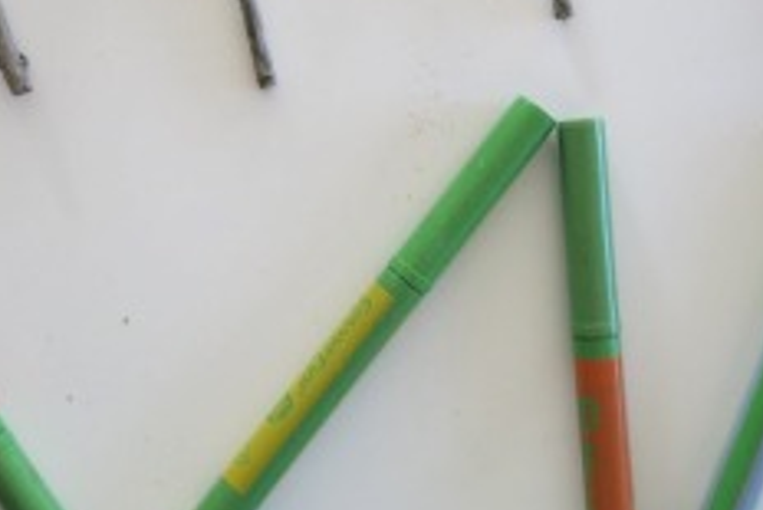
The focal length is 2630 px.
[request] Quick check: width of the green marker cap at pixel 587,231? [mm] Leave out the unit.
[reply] 10
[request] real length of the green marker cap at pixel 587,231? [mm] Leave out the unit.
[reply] 49
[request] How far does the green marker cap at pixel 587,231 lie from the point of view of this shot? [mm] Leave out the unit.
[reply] 595
